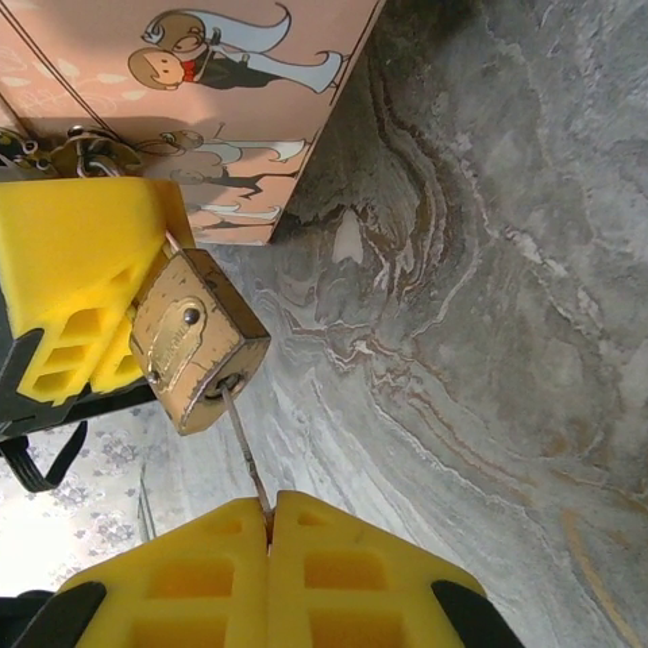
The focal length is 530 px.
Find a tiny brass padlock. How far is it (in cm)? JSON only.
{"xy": [199, 343], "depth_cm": 10.3}
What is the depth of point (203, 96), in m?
0.115
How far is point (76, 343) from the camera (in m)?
0.117
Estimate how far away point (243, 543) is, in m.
0.073
